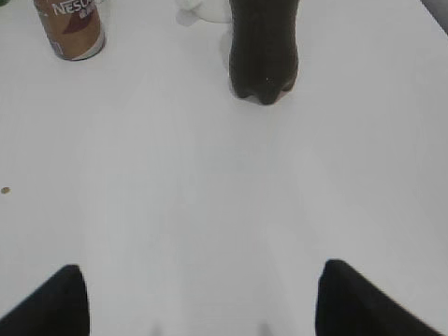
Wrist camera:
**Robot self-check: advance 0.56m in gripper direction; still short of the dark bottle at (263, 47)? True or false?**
false

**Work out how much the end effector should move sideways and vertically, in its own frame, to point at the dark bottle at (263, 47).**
0.047m right and 0.037m up

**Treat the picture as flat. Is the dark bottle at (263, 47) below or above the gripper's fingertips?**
above

